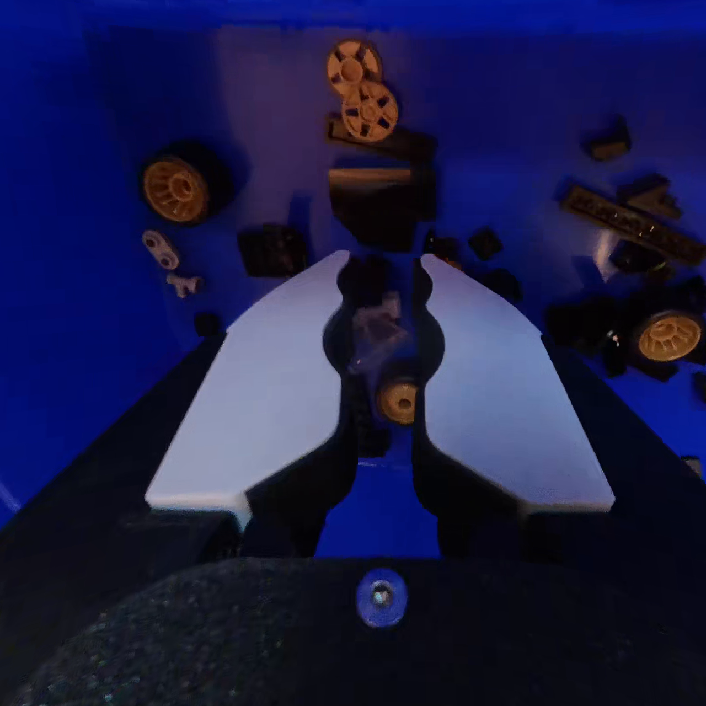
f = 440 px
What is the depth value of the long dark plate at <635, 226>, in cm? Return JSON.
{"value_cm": 12.3}
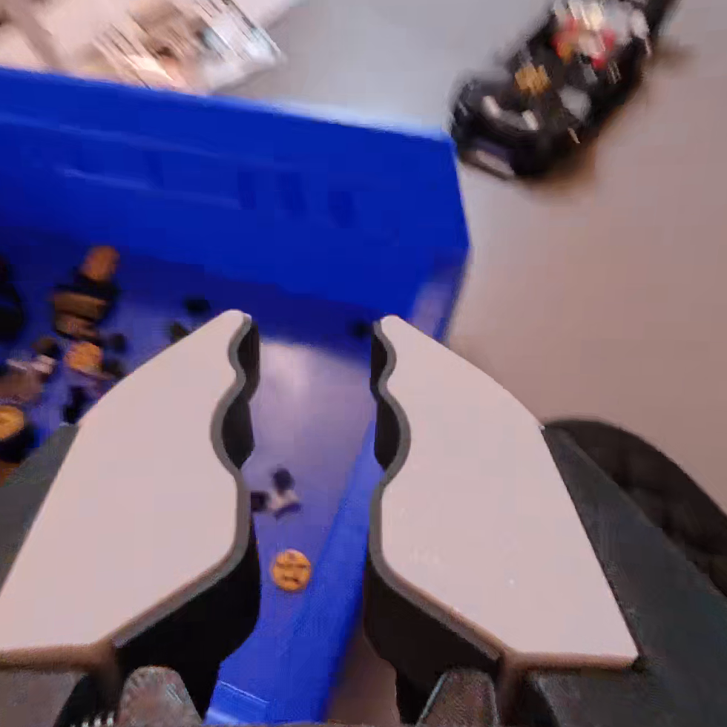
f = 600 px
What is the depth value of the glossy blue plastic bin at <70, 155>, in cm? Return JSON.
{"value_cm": 29.2}
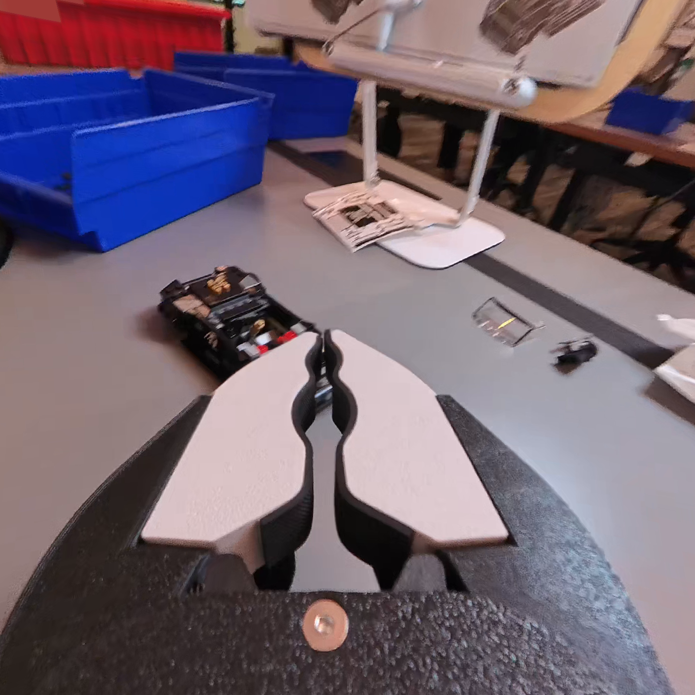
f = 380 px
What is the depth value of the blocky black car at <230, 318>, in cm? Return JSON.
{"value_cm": 25.6}
